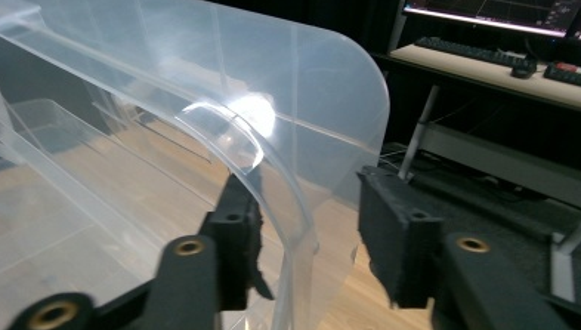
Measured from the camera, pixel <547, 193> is 5 ft away.
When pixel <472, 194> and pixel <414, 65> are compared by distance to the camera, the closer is pixel <414, 65>.
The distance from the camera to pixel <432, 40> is 4 ft.
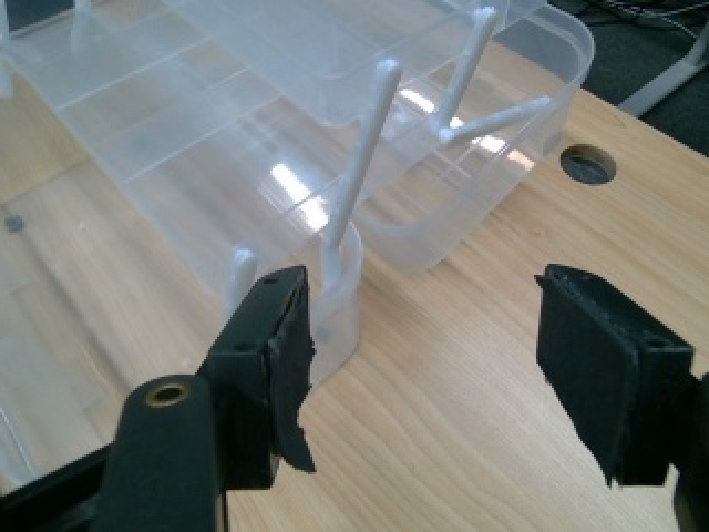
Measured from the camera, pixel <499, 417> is 1 ft away.
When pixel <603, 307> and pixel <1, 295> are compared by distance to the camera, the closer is pixel <603, 307>.
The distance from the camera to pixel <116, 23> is 1 ft.
